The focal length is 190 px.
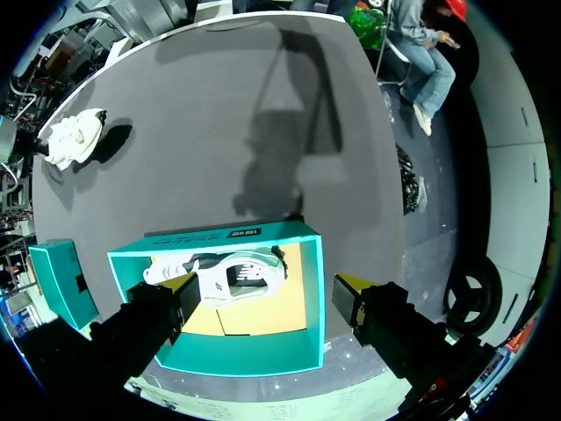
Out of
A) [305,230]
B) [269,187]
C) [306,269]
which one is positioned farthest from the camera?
[269,187]

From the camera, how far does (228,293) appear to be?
0.268 meters

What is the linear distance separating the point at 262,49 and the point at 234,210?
41.4 cm

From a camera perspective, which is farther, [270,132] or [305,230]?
[270,132]

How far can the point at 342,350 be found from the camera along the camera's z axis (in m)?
1.310

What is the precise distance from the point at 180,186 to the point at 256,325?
1.219 ft

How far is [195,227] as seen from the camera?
1.206 feet

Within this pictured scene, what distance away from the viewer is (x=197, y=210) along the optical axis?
0.365m

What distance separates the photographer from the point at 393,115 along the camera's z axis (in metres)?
1.183

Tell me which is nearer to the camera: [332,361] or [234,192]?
[234,192]

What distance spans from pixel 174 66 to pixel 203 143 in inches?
10.70

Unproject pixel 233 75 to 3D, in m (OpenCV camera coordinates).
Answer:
(-0.109, -0.318, 0.342)

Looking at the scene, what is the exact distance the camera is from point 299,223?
0.342m

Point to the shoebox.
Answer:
(312, 307)

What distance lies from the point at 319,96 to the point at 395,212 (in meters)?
0.337

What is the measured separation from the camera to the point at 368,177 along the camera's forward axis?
391 mm

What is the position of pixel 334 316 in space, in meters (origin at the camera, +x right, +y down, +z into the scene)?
(0.143, 0.275, 0.411)

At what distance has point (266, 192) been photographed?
1.229ft
